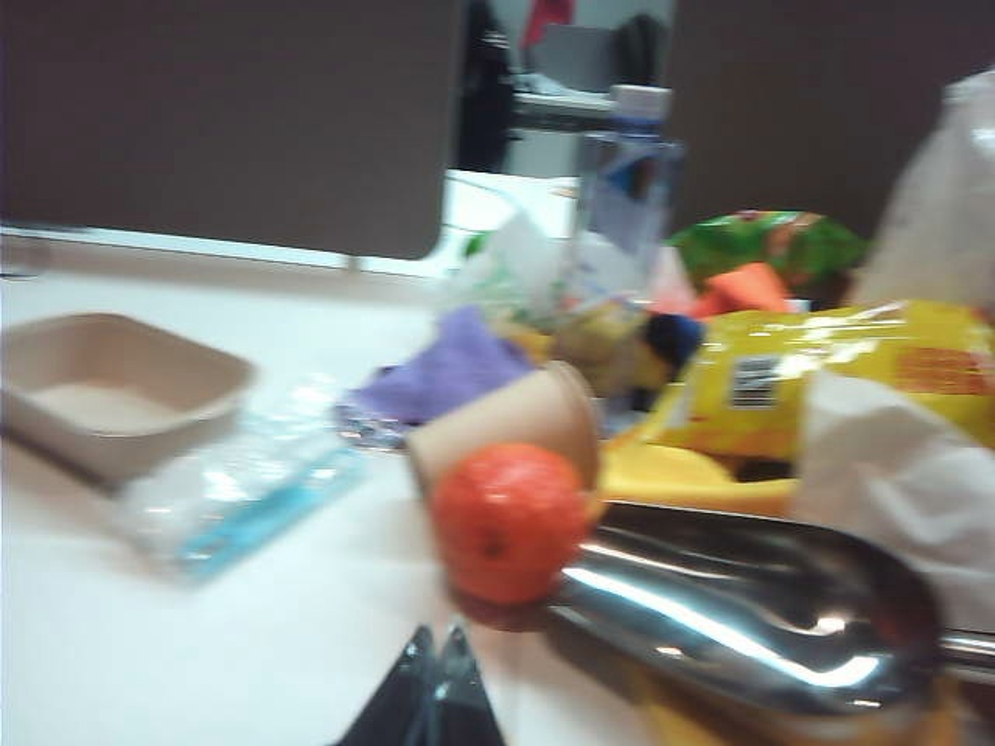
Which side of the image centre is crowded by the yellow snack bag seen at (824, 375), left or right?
right

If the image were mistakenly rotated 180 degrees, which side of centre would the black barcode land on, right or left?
left

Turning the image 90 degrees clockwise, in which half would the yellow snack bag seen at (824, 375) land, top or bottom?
bottom

